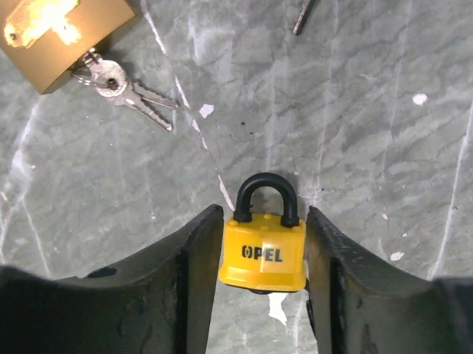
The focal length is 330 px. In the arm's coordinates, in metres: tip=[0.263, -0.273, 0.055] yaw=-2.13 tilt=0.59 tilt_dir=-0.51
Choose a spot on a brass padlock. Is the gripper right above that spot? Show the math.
Brass padlock: at (44, 22)
Spot straight below the gripper: (269, 185)
Gap right in the image ≈ -0.105 m
Gap up in the image ≈ 0.082 m
Image right, in the arm's axes = (cos(yaw), sin(yaw)) = (cos(-2.13), sin(-2.13)) = (-0.531, -0.848)
Image up, in the arm's axes = (-sin(yaw), cos(yaw)) = (0.848, -0.531)
Move = gap right · image right + gap up · image up = -0.105 · (-0.531, -0.848) + 0.082 · (0.848, -0.531) = (0.125, 0.045) m
New position = tip + move = (0.263, -0.273) + (0.125, 0.045) = (0.388, -0.228) m
Length of the move = √(0.125² + 0.045²) = 0.133 m
Lined up (within 0.02 m)? 0.133 ≥ 0.02, so no
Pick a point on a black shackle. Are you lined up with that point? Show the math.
Black shackle: at (264, 180)
Spot straight below the gripper: (269, 185)
Gap right in the image ≈ -0.004 m
Gap up in the image ≈ 0.004 m
Image right, in the arm's axes = (cos(yaw), sin(yaw)) = (cos(-2.13), sin(-2.13)) = (-0.531, -0.848)
Image up, in the arm's axes = (-sin(yaw), cos(yaw)) = (0.848, -0.531)
Move = gap right · image right + gap up · image up = -0.004 · (-0.531, -0.848) + 0.004 · (0.848, -0.531) = (0.006, 0.001) m
New position = tip + move = (0.263, -0.273) + (0.006, 0.001) = (0.269, -0.272) m
Length of the move = √(0.006² + 0.001²) = 0.006 m
Lined up (within 0.02 m)? 0.006 < 0.02, so yes
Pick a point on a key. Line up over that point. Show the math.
Key: at (300, 21)
Spot straight below the gripper: (269, 185)
Gap right in the image ≈ 0.014 m
Gap up in the image ≈ 0.084 m
Image right, in the arm's axes = (cos(yaw), sin(yaw)) = (cos(-2.13), sin(-2.13)) = (-0.531, -0.848)
Image up, in the arm's axes = (-sin(yaw), cos(yaw)) = (0.848, -0.531)
Move = gap right · image right + gap up · image up = 0.014 · (-0.531, -0.848) + 0.084 · (0.848, -0.531) = (0.064, -0.056) m
New position = tip + move = (0.263, -0.273) + (0.064, -0.056) = (0.327, -0.329) m
Length of the move = √(0.064² + (-0.056)²) = 0.085 m
Already lined up (within 0.02 m)? 0.085 ≥ 0.02, so no
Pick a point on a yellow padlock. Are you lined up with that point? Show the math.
Yellow padlock: at (264, 266)
Spot straight below the gripper: (269, 185)
Gap right in the image ≈ -0.002 m
Gap up in the image ≈ -0.040 m
Image right, in the arm's axes = (cos(yaw), sin(yaw)) = (cos(-2.13), sin(-2.13)) = (-0.531, -0.848)
Image up, in the arm's axes = (-sin(yaw), cos(yaw)) = (0.848, -0.531)
Move = gap right · image right + gap up · image up = -0.002 · (-0.531, -0.848) + (-0.040) · (0.848, -0.531) = (-0.033, 0.023) m
New position = tip + move = (0.263, -0.273) + (-0.033, 0.023) = (0.230, -0.250) m
Length of the move = √((-0.033)² + 0.023²) = 0.040 m
Lined up (within 0.02 m)? 0.040 ≥ 0.02, so no
